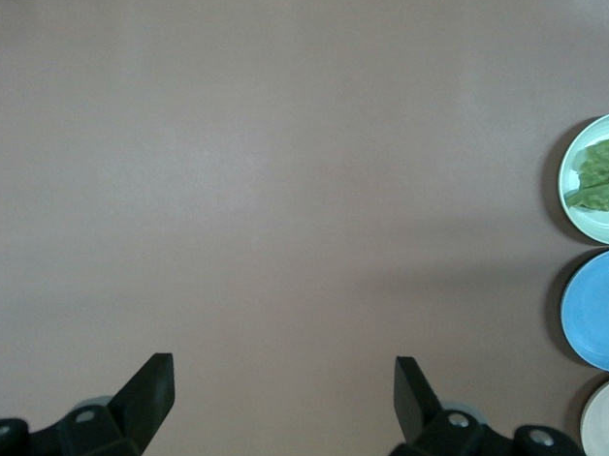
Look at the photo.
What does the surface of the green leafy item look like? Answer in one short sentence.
It looks wrinkled and uneven, like a crinkled leaf.
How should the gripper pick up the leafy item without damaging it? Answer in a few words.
Gently, with a light grip.
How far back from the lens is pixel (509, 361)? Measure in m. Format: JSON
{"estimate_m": 0.596}
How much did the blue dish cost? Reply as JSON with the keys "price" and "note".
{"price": null, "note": "The photo doesn't show what the blue dish cost."}
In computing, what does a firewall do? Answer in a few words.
Filters network traffic.
